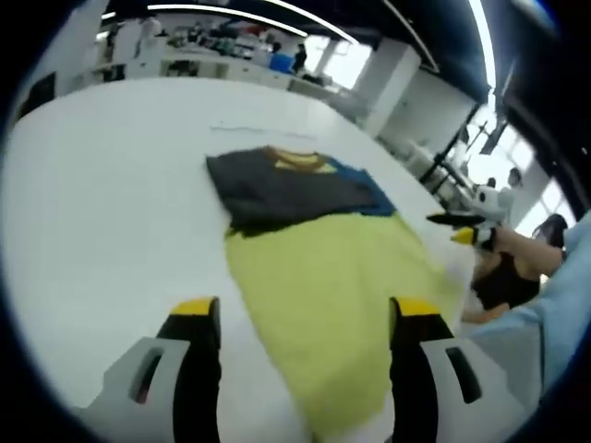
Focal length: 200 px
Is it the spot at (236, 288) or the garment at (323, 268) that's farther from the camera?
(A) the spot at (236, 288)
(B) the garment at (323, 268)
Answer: (B) the garment at (323, 268)
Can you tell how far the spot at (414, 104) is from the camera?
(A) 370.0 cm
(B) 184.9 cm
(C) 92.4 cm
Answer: (A) 370.0 cm
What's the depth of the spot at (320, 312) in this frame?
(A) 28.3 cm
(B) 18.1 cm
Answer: (B) 18.1 cm
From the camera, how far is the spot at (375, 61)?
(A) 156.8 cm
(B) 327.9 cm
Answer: (B) 327.9 cm
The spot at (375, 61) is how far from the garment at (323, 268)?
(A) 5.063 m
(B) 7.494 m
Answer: (A) 5.063 m
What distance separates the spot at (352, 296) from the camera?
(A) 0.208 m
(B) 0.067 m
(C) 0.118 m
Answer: (A) 0.208 m
